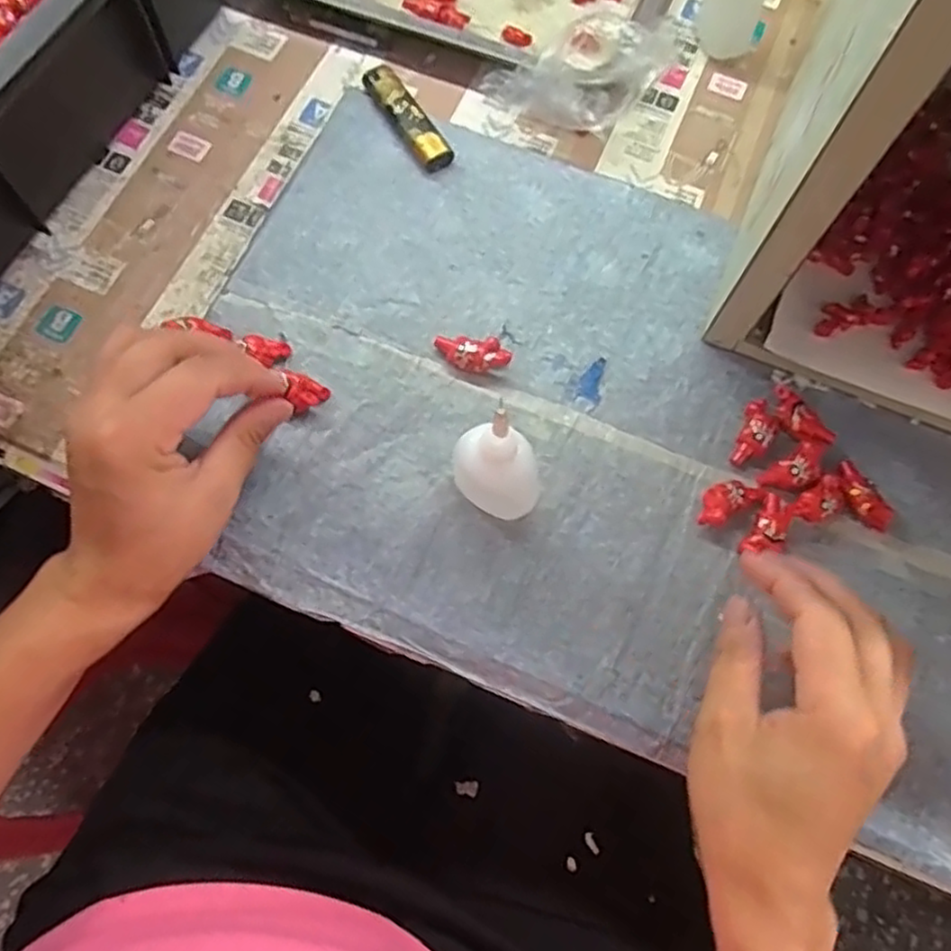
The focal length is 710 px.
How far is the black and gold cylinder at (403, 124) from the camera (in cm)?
43.6
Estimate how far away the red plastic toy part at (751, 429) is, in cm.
37.6
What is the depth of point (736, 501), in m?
0.35
